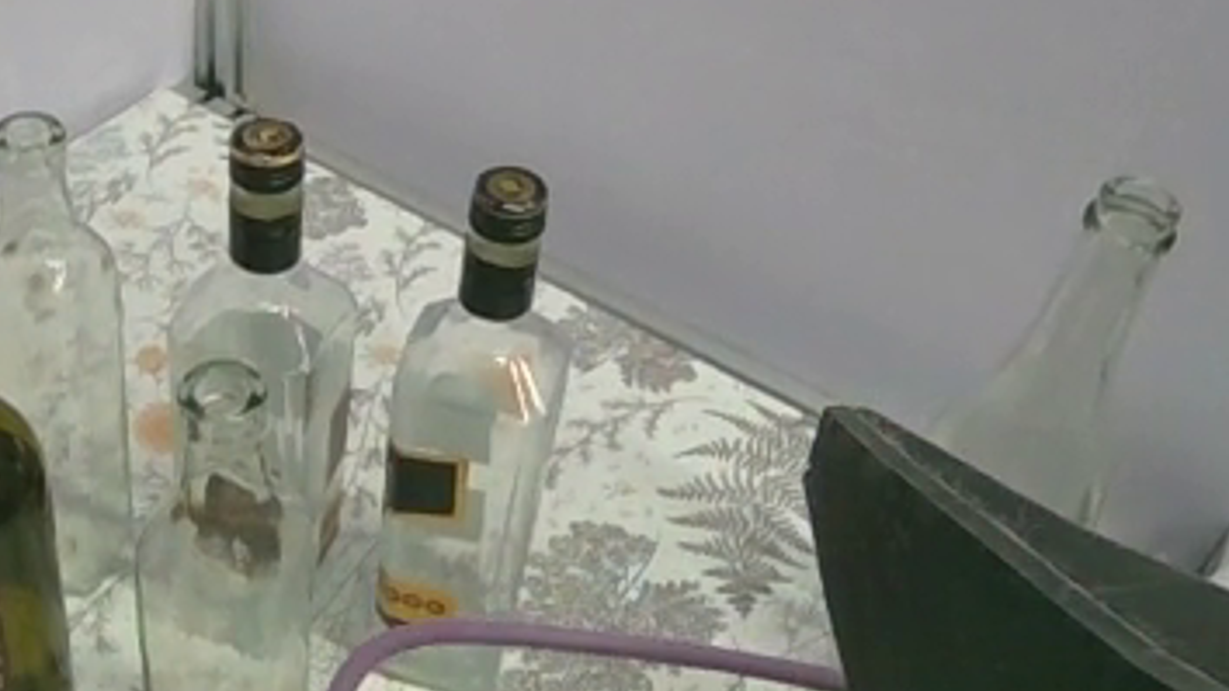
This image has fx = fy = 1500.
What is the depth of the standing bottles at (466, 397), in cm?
60.2
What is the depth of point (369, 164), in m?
1.092
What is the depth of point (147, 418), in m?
0.839
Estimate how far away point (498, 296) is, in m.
0.573
